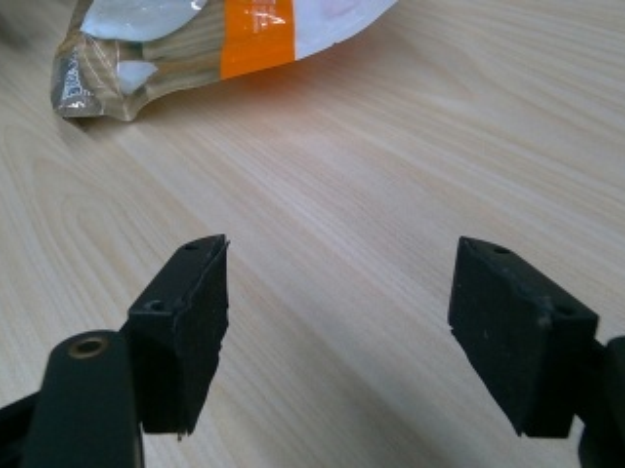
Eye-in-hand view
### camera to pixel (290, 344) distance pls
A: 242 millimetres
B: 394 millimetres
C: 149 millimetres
C

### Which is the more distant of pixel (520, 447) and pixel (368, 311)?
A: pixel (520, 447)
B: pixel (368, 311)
B

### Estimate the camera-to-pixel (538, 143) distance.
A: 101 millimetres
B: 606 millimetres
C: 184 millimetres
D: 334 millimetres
C

